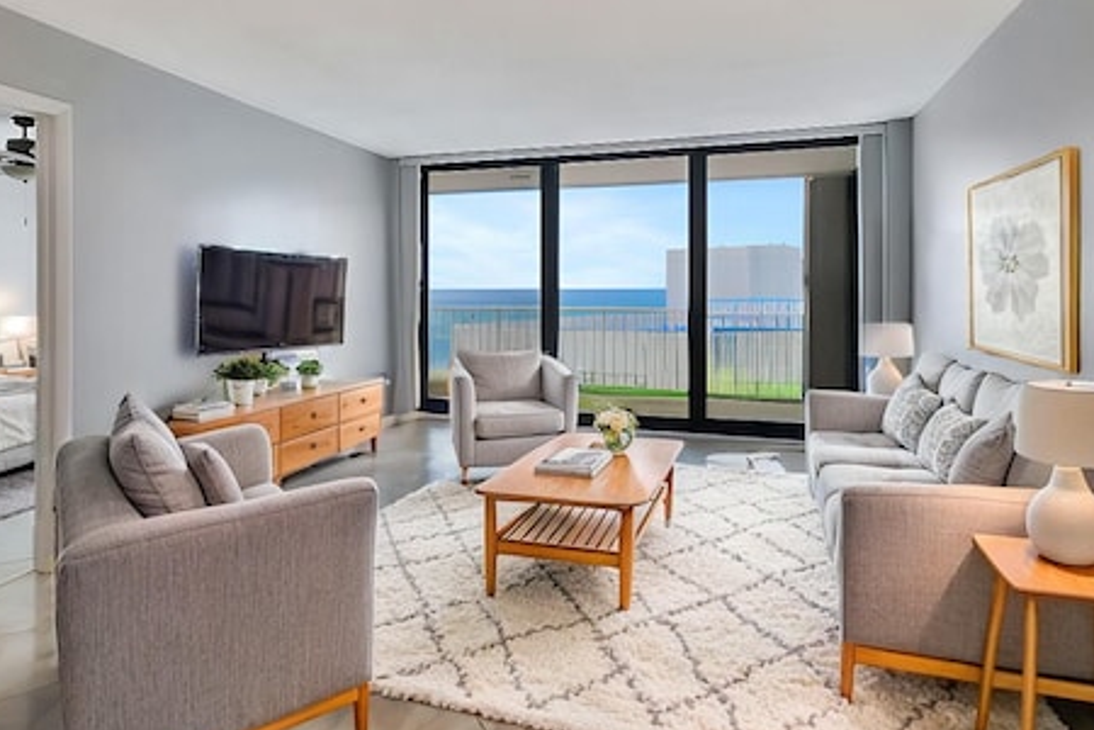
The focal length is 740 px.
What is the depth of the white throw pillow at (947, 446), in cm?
302.9
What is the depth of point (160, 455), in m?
2.05
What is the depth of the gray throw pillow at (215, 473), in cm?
216.6
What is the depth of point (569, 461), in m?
3.42
